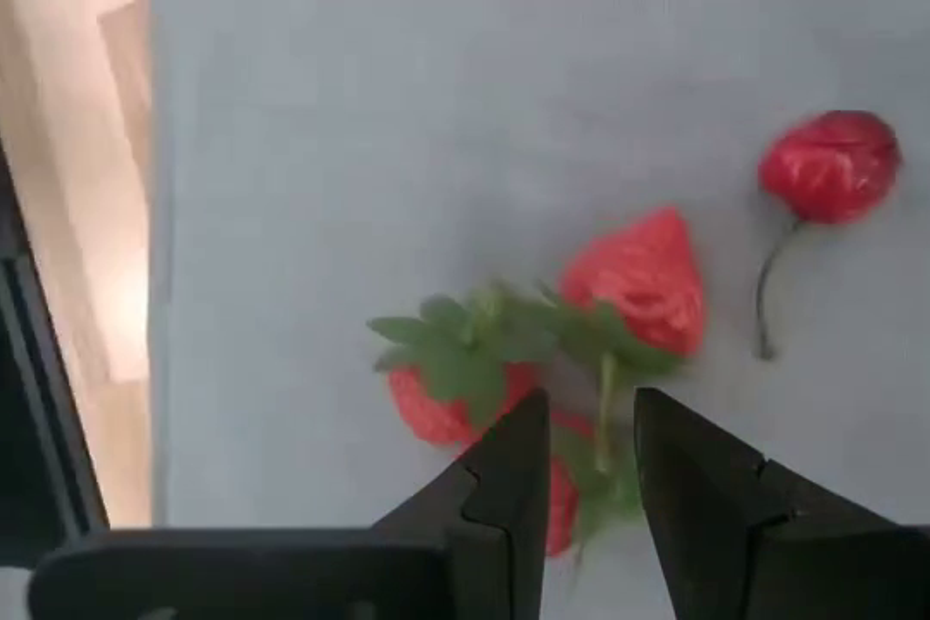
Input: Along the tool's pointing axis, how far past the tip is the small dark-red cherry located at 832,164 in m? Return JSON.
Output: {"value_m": 0.012}
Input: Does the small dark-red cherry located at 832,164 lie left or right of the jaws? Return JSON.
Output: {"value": "right"}
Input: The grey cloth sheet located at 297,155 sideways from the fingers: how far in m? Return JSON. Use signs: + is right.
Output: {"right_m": -0.077}
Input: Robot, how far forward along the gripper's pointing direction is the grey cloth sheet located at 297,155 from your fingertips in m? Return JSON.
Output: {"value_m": 0.063}
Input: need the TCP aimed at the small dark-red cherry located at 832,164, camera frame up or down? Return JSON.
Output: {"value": "up"}
